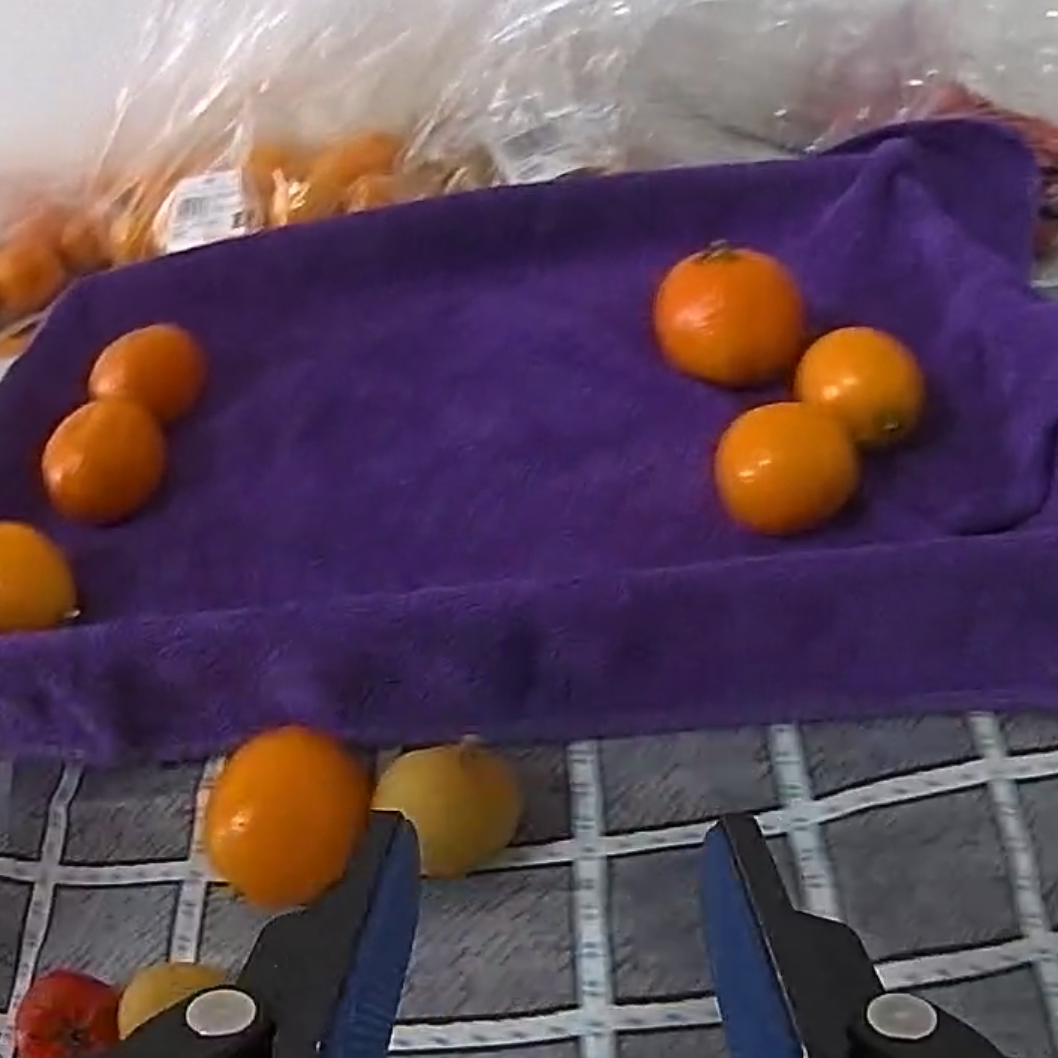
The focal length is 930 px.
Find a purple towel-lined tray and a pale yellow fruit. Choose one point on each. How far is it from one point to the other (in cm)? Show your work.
Purple towel-lined tray: at (478, 649), depth: about 18.1 cm
Pale yellow fruit: at (451, 806), depth: about 17.0 cm
Difference in the image plane: about 2.9 cm
Depth difference = 18.1 - 17.0 = 1.1 cm
Total distance = sqrt(difference in the image plane^2 + depth difference^2) = sqrt(2.9^2 + 1.1^2) = 3.1 cm
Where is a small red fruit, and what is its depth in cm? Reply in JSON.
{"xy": [66, 1016], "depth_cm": 14.4}
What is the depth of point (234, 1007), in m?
0.074
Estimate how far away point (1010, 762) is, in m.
0.173
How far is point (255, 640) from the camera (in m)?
0.183
